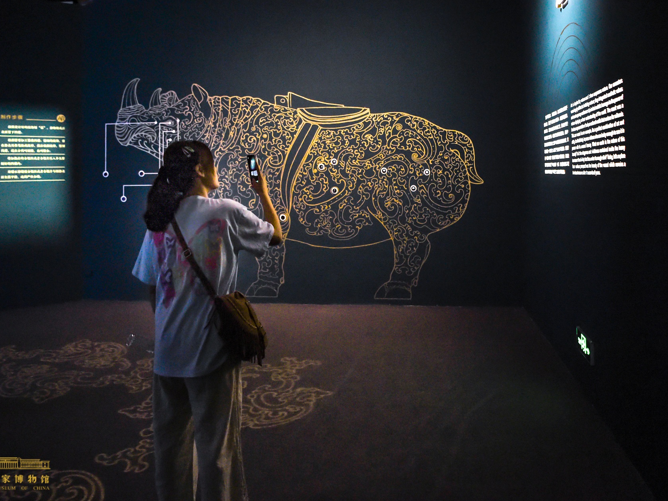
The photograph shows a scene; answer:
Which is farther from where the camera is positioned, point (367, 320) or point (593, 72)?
point (367, 320)

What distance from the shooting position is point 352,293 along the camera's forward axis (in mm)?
6072

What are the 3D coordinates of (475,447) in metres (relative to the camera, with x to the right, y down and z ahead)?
(0.69, 0.95, 2.70)

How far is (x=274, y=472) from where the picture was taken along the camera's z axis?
245 cm

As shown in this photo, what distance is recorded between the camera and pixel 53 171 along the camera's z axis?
5.97 metres

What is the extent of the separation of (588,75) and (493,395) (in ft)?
6.48

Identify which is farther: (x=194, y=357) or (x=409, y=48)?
(x=409, y=48)

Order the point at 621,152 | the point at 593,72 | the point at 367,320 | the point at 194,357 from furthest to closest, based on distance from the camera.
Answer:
1. the point at 367,320
2. the point at 593,72
3. the point at 621,152
4. the point at 194,357

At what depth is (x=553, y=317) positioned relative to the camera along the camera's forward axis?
430 centimetres

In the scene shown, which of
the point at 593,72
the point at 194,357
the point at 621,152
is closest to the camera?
the point at 194,357

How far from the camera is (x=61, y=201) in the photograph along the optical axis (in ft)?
19.9

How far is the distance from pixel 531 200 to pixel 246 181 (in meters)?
2.96

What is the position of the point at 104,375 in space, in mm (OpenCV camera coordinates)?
(-1560, 851, 3703)

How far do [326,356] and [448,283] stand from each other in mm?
2251

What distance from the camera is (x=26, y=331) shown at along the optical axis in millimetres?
4837

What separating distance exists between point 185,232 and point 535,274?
414cm

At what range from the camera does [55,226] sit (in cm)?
603

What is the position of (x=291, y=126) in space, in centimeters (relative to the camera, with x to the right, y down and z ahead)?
(-46, -136, 601)

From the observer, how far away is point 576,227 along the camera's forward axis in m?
3.59

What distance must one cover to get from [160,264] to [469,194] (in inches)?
183

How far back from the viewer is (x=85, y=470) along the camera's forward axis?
8.03 ft

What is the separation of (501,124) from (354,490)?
458cm

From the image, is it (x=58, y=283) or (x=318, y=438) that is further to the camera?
(x=58, y=283)
